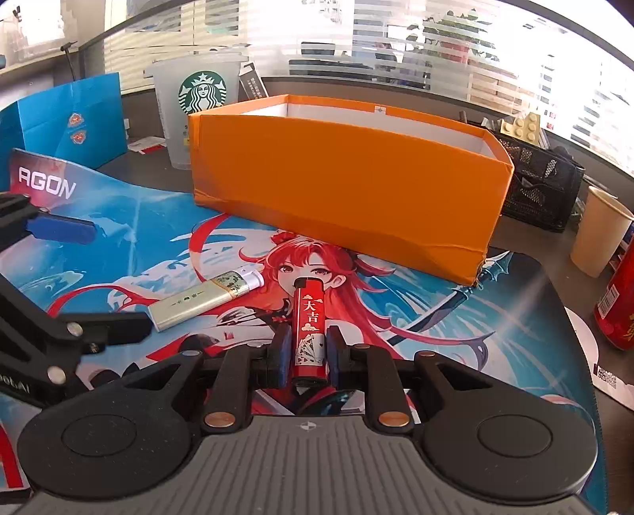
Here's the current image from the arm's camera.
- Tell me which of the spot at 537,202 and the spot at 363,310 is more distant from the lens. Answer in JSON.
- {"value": "spot at 537,202"}
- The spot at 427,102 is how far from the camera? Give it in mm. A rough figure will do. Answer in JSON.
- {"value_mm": 398}
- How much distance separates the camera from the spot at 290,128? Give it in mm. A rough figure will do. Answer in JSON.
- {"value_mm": 214}
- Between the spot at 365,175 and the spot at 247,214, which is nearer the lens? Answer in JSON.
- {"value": "spot at 365,175"}
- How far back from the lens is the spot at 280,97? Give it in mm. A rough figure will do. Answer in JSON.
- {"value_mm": 381}
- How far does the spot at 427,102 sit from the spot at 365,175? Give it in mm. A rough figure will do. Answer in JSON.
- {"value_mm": 314}
